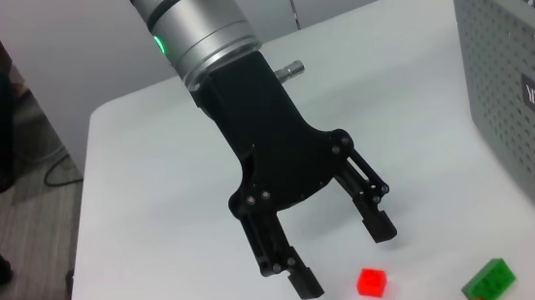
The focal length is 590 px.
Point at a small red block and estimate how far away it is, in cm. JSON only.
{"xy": [370, 283], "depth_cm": 38.6}
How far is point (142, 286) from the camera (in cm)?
46.1
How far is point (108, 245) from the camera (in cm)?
51.6
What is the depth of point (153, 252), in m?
0.49
